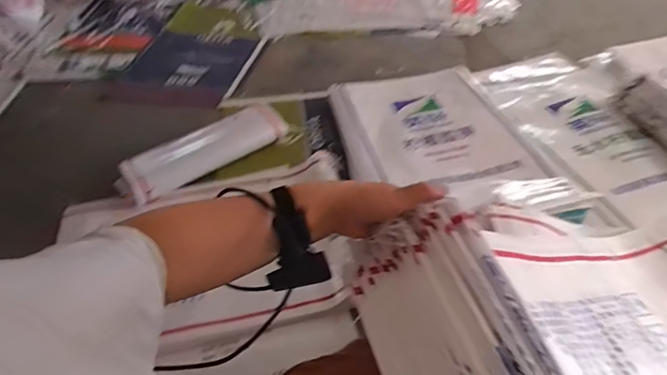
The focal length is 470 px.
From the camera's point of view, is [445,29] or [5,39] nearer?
[445,29]

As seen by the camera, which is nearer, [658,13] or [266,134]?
[266,134]

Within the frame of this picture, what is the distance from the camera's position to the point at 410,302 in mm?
607

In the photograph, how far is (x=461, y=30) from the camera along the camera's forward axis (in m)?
2.115

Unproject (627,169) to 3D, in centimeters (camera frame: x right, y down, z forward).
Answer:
(86.5, -5.2, 138.6)

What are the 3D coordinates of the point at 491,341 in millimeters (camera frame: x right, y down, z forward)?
(150, 146, 447)

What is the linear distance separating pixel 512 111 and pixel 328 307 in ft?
3.144

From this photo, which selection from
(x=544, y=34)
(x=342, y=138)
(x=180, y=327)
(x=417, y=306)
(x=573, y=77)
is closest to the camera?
(x=417, y=306)

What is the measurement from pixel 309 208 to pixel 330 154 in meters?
1.009

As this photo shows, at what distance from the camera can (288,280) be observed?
529 millimetres

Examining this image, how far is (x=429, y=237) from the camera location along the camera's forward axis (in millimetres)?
530

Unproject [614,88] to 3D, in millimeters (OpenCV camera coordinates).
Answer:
(971, -342, 1627)

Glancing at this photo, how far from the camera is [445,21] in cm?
214.8

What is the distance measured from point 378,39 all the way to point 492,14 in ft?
2.055

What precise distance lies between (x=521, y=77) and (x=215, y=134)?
118.2cm

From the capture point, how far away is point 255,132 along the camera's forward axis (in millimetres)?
1593

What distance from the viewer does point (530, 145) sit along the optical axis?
1.437 metres

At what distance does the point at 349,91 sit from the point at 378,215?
1.186 metres

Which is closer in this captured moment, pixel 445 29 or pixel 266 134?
pixel 266 134

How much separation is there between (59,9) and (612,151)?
8.476 feet

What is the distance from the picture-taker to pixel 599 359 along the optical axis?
0.602m

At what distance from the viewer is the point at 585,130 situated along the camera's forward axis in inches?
60.19

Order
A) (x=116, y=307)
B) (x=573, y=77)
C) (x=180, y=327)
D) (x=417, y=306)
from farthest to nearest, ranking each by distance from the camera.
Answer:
(x=573, y=77), (x=180, y=327), (x=417, y=306), (x=116, y=307)
